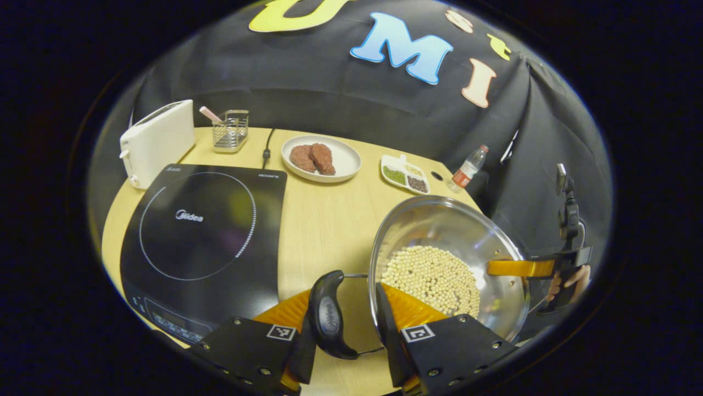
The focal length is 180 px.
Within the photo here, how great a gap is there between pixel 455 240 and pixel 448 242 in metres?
0.012

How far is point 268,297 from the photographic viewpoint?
146mm

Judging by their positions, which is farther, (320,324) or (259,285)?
(259,285)

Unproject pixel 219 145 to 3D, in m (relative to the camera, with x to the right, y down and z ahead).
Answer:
(-0.347, -0.168, 0.346)

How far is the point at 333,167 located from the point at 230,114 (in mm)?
366

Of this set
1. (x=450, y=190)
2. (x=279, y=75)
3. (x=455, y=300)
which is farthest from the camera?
(x=450, y=190)

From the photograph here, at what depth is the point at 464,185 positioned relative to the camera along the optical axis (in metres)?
0.567

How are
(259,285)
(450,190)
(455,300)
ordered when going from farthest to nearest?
1. (450,190)
2. (455,300)
3. (259,285)

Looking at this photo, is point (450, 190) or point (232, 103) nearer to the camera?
point (232, 103)

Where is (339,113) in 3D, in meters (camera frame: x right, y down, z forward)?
(-0.045, -0.372, 0.580)

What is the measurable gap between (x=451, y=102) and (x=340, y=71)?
0.513 meters

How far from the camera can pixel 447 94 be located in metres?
0.554

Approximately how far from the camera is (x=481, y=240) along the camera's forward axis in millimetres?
237

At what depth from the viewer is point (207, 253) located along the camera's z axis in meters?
0.150

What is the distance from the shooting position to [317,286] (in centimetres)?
11.1

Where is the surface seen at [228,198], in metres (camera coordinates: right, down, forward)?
(-0.187, -0.005, 0.222)

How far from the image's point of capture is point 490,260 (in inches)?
8.67

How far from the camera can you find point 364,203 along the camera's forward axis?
38.9 cm

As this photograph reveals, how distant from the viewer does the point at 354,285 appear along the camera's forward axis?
0.765 ft

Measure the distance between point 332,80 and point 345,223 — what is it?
545mm

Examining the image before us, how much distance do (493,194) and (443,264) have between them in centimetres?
89.7

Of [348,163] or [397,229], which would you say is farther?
[348,163]

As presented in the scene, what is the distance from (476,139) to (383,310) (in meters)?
1.056
